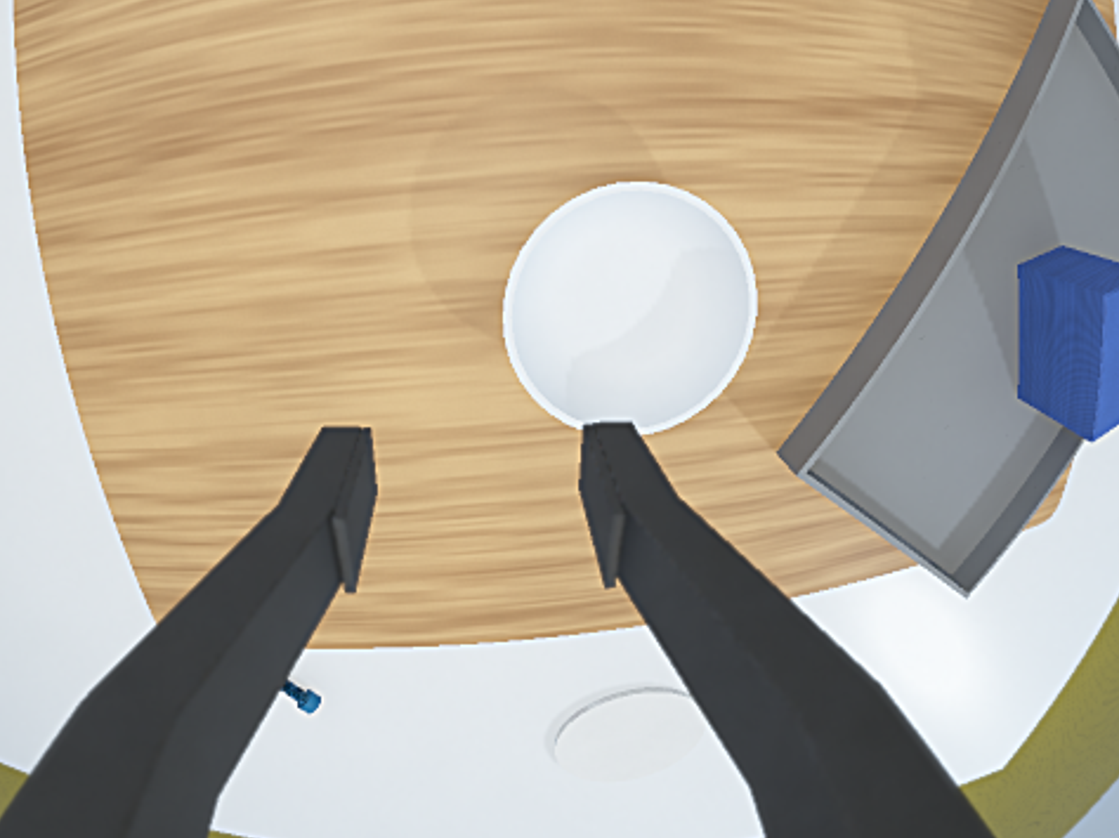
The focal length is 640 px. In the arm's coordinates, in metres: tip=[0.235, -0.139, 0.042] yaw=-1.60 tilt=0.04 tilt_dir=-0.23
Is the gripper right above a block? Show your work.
Block: at (1080, 338)
Spot straight below the gripper: (472, 316)
Gap right in the image ≈ 0.271 m
Gap up in the image ≈ 0.002 m
Image right, in the arm's axes = (cos(yaw), sin(yaw)) = (cos(-1.60), sin(-1.60)) = (-0.029, -1.000)
Image up, in the arm's axes = (-sin(yaw), cos(yaw)) = (1.000, -0.029)
Move = gap right · image right + gap up · image up = 0.271 · (-0.029, -1.000) + 0.002 · (1.000, -0.029) = (-0.006, -0.271) m
Target = tip + move = (0.235, -0.139) + (-0.006, -0.271) = (0.229, -0.410) m
Length of the move = √((-0.006)² + (-0.271)²) = 0.271 m
Lined up (within 0.02 m)? 0.271 ≥ 0.02, so no
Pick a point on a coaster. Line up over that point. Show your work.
Coaster: at (629, 735)
Spot straight below the gripper: (472, 316)
Gap right in the image ≈ 0.085 m
Gap up in the image ≈ -0.249 m
Image right, in the arm's axes = (cos(yaw), sin(yaw)) = (cos(-1.60), sin(-1.60)) = (-0.029, -1.000)
Image up, in the arm's axes = (-sin(yaw), cos(yaw)) = (1.000, -0.029)
Move = gap right · image right + gap up · image up = 0.085 · (-0.029, -1.000) + (-0.249) · (1.000, -0.029) = (-0.251, -0.078) m
Target = tip + move = (0.235, -0.139) + (-0.251, -0.078) = (-0.016, -0.217) m
Length of the move = √((-0.251)² + (-0.078)²) = 0.263 m
Lined up before moving (within 0.02 m)? 0.263 ≥ 0.02, so no
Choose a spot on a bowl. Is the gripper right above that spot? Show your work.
Bowl: at (629, 308)
Spot straight below the gripper: (472, 316)
Gap right in the image ≈ 0.059 m
Gap up in the image ≈ 0.004 m
Image right, in the arm's axes = (cos(yaw), sin(yaw)) = (cos(-1.60), sin(-1.60)) = (-0.029, -1.000)
Image up, in the arm's axes = (-sin(yaw), cos(yaw)) = (1.000, -0.029)
Move = gap right · image right + gap up · image up = 0.059 · (-0.029, -1.000) + 0.004 · (1.000, -0.029) = (0.002, -0.059) m
Target = tip + move = (0.235, -0.139) + (0.002, -0.059) = (0.237, -0.198) m
Length of the move = √(0.002² + (-0.059)²) = 0.059 m
Lined up (within 0.02 m)? 0.059 ≥ 0.02, so no
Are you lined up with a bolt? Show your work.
Bolt: at (303, 697)
Spot straight below the gripper: (472, 316)
Gap right in the image ≈ -0.092 m
Gap up in the image ≈ -0.203 m
Image right, in the arm's axes = (cos(yaw), sin(yaw)) = (cos(-1.60), sin(-1.60)) = (-0.029, -1.000)
Image up, in the arm's axes = (-sin(yaw), cos(yaw)) = (1.000, -0.029)
Move = gap right · image right + gap up · image up = -0.092 · (-0.029, -1.000) + (-0.203) · (1.000, -0.029) = (-0.200, 0.098) m
Target = tip + move = (0.235, -0.139) + (-0.200, 0.098) = (0.035, -0.041) m
Length of the move = √((-0.200)² + 0.098²) = 0.223 m
Lined up (within 0.02 m)? 0.223 ≥ 0.02, so no
